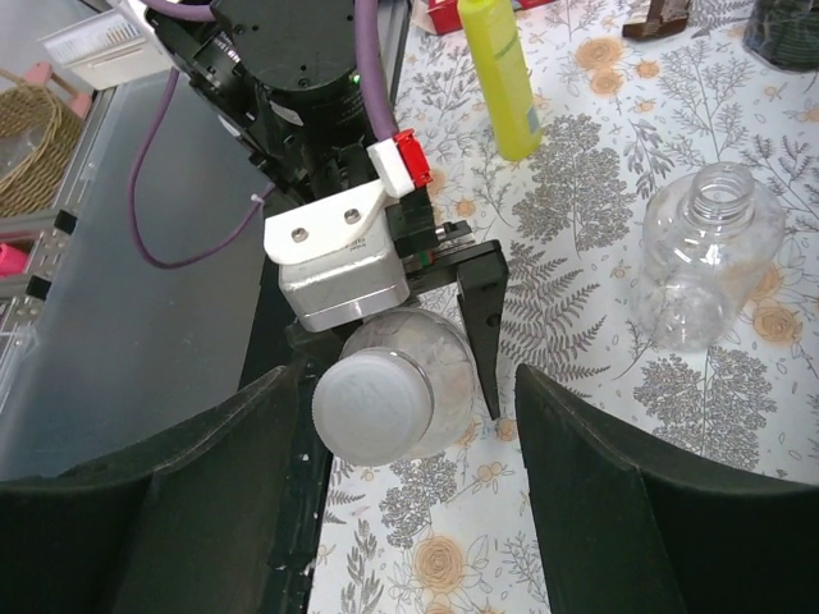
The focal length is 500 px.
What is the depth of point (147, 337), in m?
0.604
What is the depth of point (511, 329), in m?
0.438
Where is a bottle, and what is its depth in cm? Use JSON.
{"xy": [714, 224], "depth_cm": 25.4}
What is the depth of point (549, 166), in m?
0.484
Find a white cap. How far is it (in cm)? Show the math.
Pixel: (374, 397)
Opposite edges: (332, 368), (411, 447)
Apparent span = sqrt((411 - 332)^2 + (447 - 368)^2) = 112 px
True span: about 3.1 cm
Distance from the camera = focal length * true span / apparent span = 500 * 3.1 / 112 = 13.8 cm
